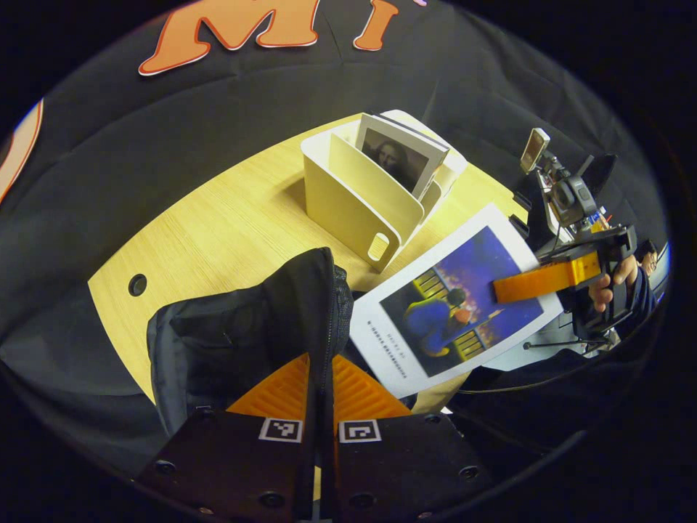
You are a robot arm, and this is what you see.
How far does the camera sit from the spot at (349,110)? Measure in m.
0.688
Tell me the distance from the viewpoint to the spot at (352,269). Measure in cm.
48.0
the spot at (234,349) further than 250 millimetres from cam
yes
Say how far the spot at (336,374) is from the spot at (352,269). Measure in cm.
37.8
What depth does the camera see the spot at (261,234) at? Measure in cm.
48.5
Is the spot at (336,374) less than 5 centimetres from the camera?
no
